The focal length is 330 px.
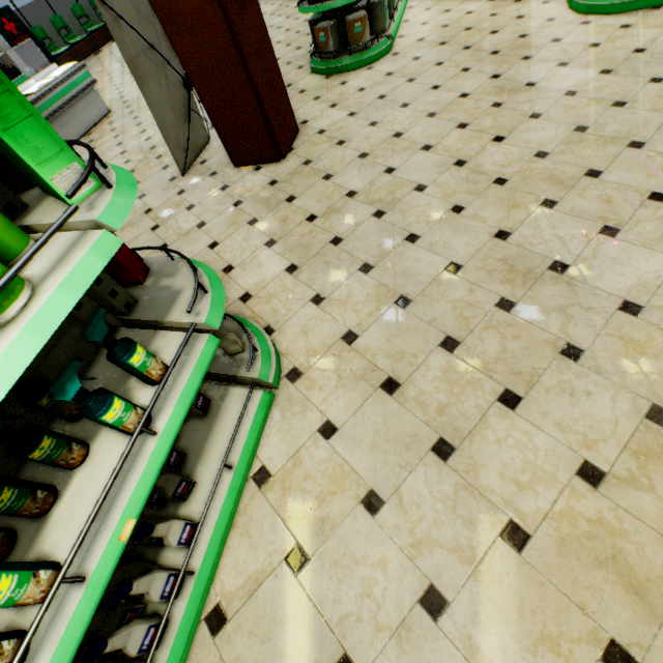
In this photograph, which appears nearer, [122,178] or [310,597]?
[122,178]

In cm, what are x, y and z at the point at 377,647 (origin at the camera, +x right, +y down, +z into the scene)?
(19, 128, 134)

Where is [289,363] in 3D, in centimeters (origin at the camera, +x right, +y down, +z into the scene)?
(-28, 21, 222)

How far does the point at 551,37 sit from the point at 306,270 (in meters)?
4.10

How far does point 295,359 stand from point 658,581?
1914 millimetres

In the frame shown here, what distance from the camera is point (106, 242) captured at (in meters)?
1.02

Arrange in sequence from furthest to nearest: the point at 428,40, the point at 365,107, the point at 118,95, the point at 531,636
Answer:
the point at 118,95, the point at 428,40, the point at 365,107, the point at 531,636

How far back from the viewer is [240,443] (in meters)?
1.82

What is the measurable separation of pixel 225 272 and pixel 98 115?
6.29 metres

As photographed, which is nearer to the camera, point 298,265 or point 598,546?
point 598,546

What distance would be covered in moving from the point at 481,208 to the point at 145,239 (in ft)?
10.9

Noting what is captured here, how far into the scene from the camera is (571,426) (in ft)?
5.25

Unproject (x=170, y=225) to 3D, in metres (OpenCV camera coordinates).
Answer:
(-1.76, -1.16, 3.62)

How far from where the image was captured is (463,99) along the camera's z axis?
3.52m

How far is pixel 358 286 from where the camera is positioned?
2438mm

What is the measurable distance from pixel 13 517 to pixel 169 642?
814 mm

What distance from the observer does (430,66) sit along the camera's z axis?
4156mm

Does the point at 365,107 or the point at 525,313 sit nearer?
the point at 525,313

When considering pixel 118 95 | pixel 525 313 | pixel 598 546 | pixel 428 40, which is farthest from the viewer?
pixel 118 95

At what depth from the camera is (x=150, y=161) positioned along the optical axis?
15.6ft

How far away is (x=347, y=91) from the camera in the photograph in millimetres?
4371

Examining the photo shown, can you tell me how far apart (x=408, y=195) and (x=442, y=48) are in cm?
307

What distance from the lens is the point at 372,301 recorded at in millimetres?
2326
